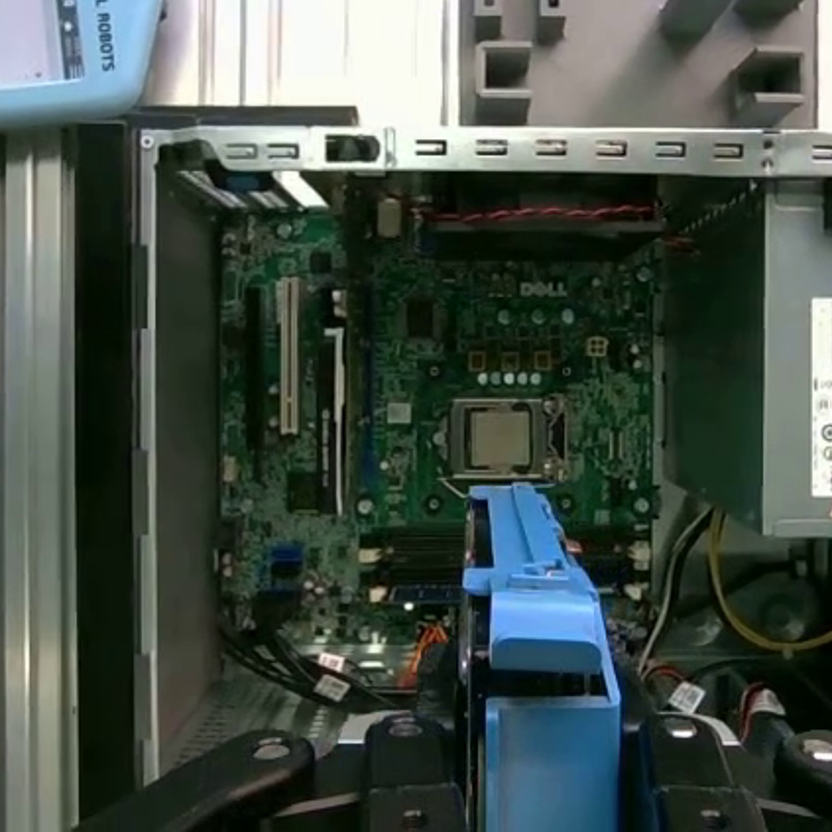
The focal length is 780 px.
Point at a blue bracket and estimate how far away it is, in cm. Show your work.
Position in the image: (551, 748)
Edges: (488, 664), (607, 653)
Size in pixels = √((607 - 488)² + (664 - 653)²) = 120 px
Actual size ≈ 1.9 cm
Distance = focal length · actual size / size in pixels = 780 · 1.9 / 120 = 12.3 cm
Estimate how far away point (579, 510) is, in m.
0.442
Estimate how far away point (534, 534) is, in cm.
18.6
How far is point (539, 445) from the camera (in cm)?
43.4
